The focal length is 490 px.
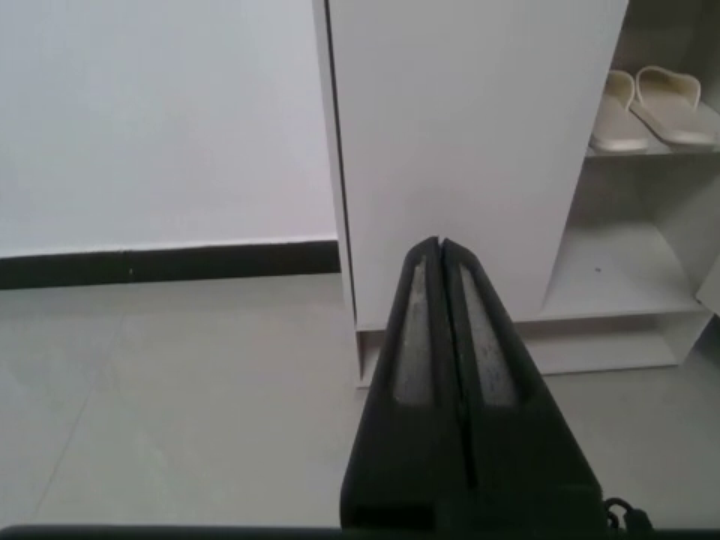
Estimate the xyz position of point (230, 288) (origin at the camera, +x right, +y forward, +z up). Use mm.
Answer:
(-192, 742, -28)

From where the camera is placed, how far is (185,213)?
68.9cm

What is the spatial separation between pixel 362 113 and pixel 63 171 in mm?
470

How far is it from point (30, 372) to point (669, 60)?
894mm

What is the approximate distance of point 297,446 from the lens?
0.573m

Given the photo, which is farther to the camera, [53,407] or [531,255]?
[53,407]

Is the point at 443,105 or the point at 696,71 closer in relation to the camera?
the point at 443,105

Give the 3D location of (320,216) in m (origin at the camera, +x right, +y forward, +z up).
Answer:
(-0.055, 0.698, 0.075)

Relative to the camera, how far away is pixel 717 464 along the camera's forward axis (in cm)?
52.7

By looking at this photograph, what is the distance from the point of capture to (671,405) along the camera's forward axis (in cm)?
58.4

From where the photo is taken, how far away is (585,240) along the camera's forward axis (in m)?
0.607

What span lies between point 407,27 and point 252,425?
18.44 inches

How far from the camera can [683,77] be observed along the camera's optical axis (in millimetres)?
500

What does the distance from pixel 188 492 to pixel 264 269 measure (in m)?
0.321

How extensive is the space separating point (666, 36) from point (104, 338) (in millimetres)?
811

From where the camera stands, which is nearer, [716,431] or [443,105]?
[443,105]

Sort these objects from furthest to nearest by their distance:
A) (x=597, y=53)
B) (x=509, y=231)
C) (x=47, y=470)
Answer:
(x=47, y=470) → (x=509, y=231) → (x=597, y=53)

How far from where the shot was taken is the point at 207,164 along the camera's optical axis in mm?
644

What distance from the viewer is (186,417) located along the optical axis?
60.5 cm

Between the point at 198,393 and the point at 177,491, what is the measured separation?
0.120 m

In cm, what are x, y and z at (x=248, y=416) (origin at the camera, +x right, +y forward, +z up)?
(-13.5, 60.2, -17.8)

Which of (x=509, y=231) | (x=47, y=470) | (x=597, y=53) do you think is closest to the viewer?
(x=597, y=53)

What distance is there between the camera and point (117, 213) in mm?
687
